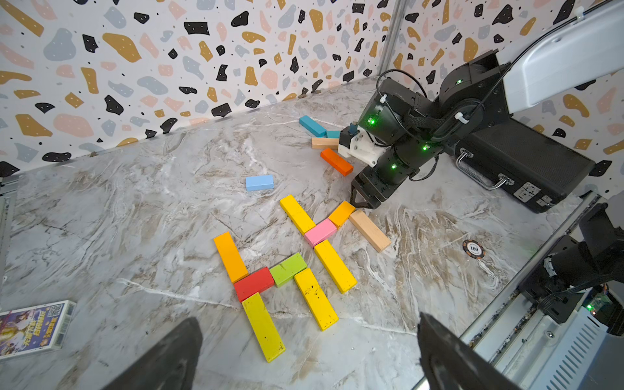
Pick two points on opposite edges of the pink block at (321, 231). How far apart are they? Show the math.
True size ≈ 6.2 cm
Edges: (307, 242), (333, 223)
Apparent size = √((333 − 307)² + (242 − 223)²) = 32 px
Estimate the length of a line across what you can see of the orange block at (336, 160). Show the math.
True size ≈ 8.8 cm
Edges: (323, 150), (350, 172)
Apparent size = √((350 − 323)² + (172 − 150)²) = 35 px
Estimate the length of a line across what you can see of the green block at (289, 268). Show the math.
True size ≈ 5.8 cm
Edges: (273, 278), (304, 260)
Apparent size = √((304 − 273)² + (278 − 260)²) = 36 px
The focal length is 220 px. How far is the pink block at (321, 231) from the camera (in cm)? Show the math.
Depth = focal length × true size / apparent size = 220 × 6.2 / 32 = 42.6 cm
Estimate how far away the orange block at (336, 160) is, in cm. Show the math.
Depth = focal length × true size / apparent size = 220 × 8.8 / 35 = 55.3 cm
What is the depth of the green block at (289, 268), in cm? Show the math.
Depth = focal length × true size / apparent size = 220 × 5.8 / 36 = 35.4 cm
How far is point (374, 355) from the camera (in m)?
0.320
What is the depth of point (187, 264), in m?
0.381
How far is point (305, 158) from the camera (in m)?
0.556
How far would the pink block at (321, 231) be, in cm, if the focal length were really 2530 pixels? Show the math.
Depth = focal length × true size / apparent size = 2530 × 6.2 / 32 = 490.2 cm
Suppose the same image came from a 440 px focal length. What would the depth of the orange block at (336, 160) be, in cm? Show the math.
Depth = focal length × true size / apparent size = 440 × 8.8 / 35 = 110.6 cm
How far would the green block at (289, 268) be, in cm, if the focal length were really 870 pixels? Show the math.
Depth = focal length × true size / apparent size = 870 × 5.8 / 36 = 140.2 cm
